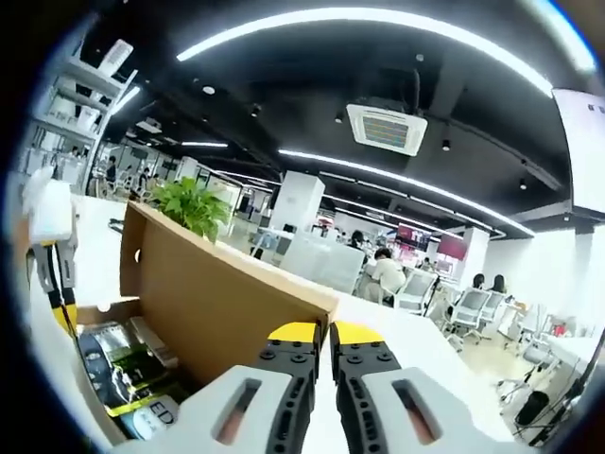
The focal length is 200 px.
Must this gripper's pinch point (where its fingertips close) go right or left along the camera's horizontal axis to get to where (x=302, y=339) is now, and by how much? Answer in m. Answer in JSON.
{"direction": "left", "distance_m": 0.019}

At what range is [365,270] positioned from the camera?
9.783 ft

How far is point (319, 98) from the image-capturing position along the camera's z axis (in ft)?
7.31

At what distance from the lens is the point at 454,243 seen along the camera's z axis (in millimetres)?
2857

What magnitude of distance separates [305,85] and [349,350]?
2.69m

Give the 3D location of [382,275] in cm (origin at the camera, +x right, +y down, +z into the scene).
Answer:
(88.0, 62.5, 261.0)

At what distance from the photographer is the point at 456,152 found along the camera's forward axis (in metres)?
2.28

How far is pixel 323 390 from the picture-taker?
29.3cm

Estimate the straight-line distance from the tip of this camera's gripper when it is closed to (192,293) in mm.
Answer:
125

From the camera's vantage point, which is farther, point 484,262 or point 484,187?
point 484,262

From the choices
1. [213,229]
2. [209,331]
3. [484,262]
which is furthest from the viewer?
[484,262]

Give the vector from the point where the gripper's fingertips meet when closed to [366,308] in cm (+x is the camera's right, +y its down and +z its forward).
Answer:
(21.2, 31.2, 73.9)

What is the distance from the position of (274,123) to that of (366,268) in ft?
9.54

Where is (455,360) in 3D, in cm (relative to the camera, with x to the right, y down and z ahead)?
(47.4, 45.3, 45.7)

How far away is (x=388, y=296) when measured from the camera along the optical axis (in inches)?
92.41

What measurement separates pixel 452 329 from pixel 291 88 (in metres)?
4.44

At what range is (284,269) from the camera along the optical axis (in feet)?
3.93

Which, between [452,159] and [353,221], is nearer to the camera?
[452,159]

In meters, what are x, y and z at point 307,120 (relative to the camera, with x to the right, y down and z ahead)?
(-0.172, -1.743, 2.826)

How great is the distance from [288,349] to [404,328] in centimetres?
82.0

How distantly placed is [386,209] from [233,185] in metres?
3.87

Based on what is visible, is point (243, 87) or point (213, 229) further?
point (243, 87)

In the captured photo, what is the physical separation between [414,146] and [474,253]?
4.03 meters

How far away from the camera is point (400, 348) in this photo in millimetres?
528

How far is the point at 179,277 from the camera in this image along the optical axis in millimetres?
150

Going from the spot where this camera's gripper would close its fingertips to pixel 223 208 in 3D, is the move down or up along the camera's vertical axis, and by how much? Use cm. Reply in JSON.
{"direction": "up", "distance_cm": 14.4}

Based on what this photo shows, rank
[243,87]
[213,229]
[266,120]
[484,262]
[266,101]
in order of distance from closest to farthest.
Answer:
1. [213,229]
2. [243,87]
3. [266,101]
4. [266,120]
5. [484,262]
